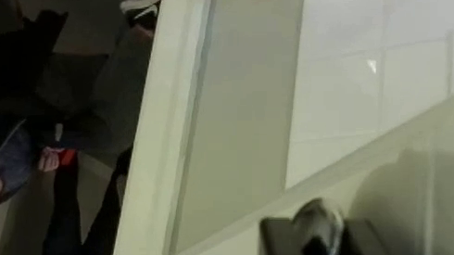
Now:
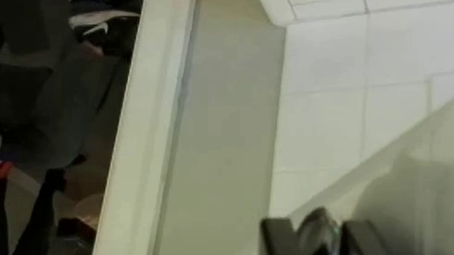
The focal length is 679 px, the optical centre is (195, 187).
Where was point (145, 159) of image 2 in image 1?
[165, 137]
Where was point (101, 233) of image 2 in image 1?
[124, 211]
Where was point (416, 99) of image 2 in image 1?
[436, 58]
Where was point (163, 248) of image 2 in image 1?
[183, 225]
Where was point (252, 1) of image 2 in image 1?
out of view
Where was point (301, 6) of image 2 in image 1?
out of view
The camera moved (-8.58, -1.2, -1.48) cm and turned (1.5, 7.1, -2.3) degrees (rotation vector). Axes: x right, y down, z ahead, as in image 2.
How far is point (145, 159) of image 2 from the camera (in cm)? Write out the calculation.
In image 1: (165, 137)
Lens distortion: small
Corrected for the turn = (165, 137) rotated by (-1.5, -7.1, 2.3) degrees = (82, 151)
Parallax in x = 82 - 145 = -63 px
Pixels from centre = 82 - 195 = -113 px
Depth = (focal length * move right - pixels from centre * move ahead) / parallax = (679 * (-8.58) - (-113) * (-1.48)) / (-63) = (-5825.82 - 167.24) / (-63) = -5993.06 / (-63) = 95.1 cm
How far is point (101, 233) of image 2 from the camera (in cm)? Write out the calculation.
In image 1: (124, 211)
Lens distortion: small
Corrected for the turn = (124, 211) rotated by (-1.5, -7.1, 2.3) degrees = (36, 225)
Parallax in x = 36 - 101 = -65 px
Pixels from centre = 36 - 195 = -159 px
Depth = (focal length * move right - pixels from centre * move ahead) / parallax = (679 * (-8.58) - (-159) * (-1.48)) / (-65) = (-5825.82 - 235.32) / (-65) = -6061.14 / (-65) = 93.2 cm
